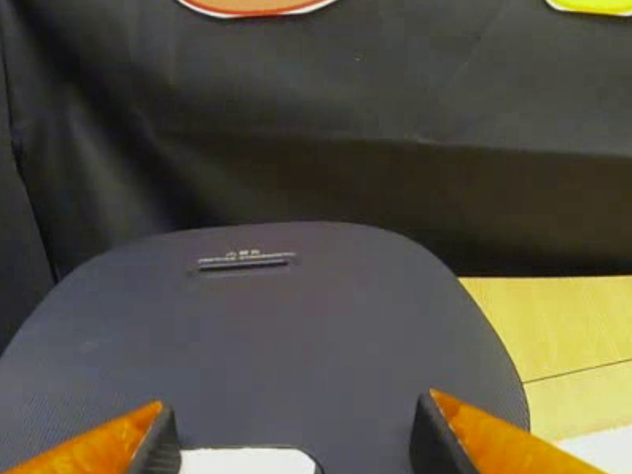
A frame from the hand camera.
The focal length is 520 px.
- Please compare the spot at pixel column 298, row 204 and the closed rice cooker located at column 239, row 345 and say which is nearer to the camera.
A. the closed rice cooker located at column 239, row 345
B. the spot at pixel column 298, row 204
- A
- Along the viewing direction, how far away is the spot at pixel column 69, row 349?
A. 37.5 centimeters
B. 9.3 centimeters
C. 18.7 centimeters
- C
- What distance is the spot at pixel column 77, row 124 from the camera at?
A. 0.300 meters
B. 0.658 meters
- B
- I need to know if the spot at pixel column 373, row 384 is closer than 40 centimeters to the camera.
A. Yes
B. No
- A
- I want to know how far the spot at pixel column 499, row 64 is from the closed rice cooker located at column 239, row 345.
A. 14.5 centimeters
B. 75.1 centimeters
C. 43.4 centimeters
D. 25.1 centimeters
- C
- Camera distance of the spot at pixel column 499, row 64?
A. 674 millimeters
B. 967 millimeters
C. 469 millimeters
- C
